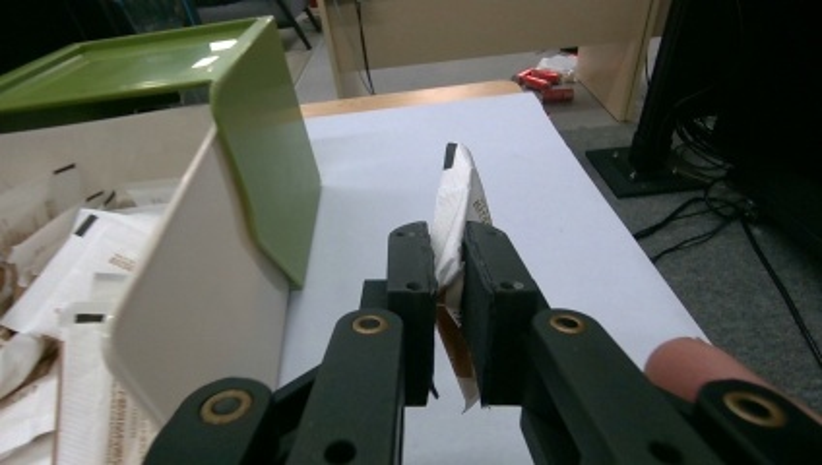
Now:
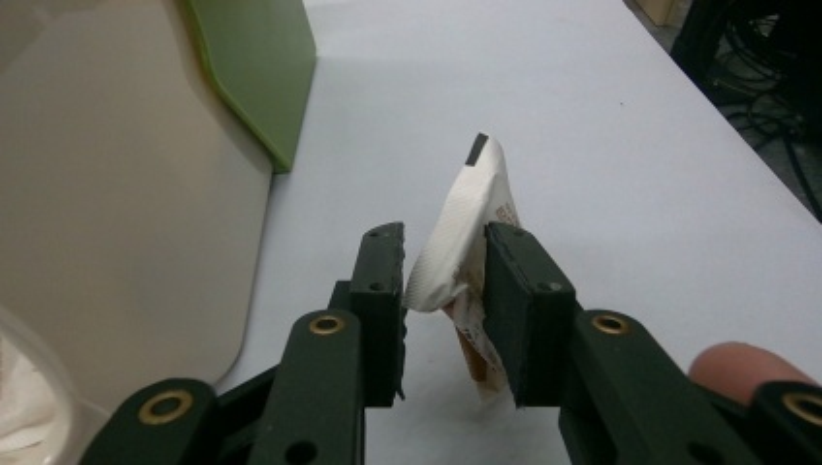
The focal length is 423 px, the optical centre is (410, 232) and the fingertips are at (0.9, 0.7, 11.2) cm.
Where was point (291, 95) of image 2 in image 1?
[303, 223]
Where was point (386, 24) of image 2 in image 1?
[377, 157]
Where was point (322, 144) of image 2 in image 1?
[327, 264]
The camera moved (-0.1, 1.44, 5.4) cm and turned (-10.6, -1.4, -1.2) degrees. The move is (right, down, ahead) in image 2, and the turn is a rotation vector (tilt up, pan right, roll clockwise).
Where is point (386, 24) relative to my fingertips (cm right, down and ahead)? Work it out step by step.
In image 1: (377, 157)
Lens distortion: small
With the camera's turn undone = (377, 157) rotated by (10.6, 1.4, 1.2) degrees = (388, 72)
Shift in y = 72 − 24 = 48 px
Pixels from centre = 72 − 232 = -160 px
Depth = (focal length × move down − pixels from centre × move ahead) / shift = (423 × 1.44 − (-160) × 5.4) / 48 = (609.12 − (-864)) / 48 = 1473.12 / 48 = 30.7 cm
Right of the camera ≈ -1.7 cm
Down from the camera ≈ -15.2 cm
Offset = (right, down, depth) − fingertips = (-1.7, -15.2, 30.7) − (0.9, 0.7, 11.2) = (-2.6, -15.9, 19.5) cm
If I closed now, would that point be between the fingertips? no
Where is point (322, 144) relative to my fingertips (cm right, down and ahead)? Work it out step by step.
In image 1: (327, 264)
Lens distortion: small
With the camera's turn undone = (327, 264) rotated by (10.6, 1.4, 1.2) degrees = (338, 184)
Shift in y = 184 − 144 = 40 px
Pixels from centre = 184 − 232 = -48 px
Depth = (focal length × move down − pixels from centre × move ahead) / shift = (423 × 1.44 − (-48) × 5.4) / 40 = (609.12 − (-259.2)) / 40 = 868.32 / 40 = 21.7 cm
Right of the camera = (x − centre x) × depth / focal length = (322 − 410) × 21.7 / 423 = -4.5 cm
Down from the camera = (y − centre y) × depth / focal length = (144 − 232) × 21.7 / 423 = -4.5 cm
Offset = (right, down, depth) − fingertips = (-4.5, -4.5, 21.7) − (0.9, 0.7, 11.2) = (-5.4, -5.2, 10.5) cm
If I closed now, would that point be between the fingertips? no
